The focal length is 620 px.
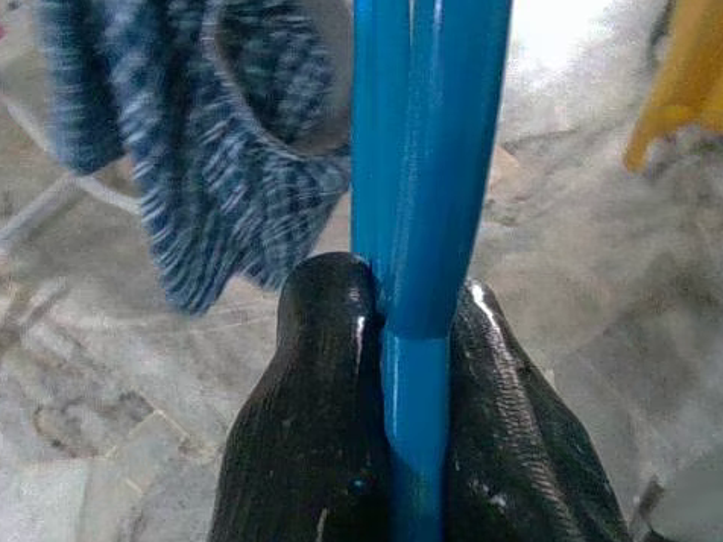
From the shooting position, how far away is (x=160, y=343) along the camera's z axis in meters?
0.896

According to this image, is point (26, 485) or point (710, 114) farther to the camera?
point (710, 114)

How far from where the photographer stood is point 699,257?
39.98 inches

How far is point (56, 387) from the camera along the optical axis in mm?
858

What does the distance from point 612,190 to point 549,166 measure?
0.378ft

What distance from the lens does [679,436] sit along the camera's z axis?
84.5 centimetres

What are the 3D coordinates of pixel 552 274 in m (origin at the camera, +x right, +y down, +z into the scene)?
(0.298, 0.004, 0.985)

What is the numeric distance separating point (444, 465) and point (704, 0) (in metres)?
0.940

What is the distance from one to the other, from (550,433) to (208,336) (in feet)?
2.877

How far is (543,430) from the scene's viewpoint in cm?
6.4

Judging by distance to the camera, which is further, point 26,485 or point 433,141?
point 26,485

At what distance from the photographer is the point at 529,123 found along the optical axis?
1.180 metres

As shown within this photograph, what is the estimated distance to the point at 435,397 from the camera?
0.065 m

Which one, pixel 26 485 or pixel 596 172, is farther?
pixel 596 172

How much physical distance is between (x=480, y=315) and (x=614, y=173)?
3.736ft

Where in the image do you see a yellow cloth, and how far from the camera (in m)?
[722, 25], 0.855 m

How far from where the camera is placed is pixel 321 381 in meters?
0.065

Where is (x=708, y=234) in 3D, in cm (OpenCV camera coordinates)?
(57.4, -6.1, 104.4)
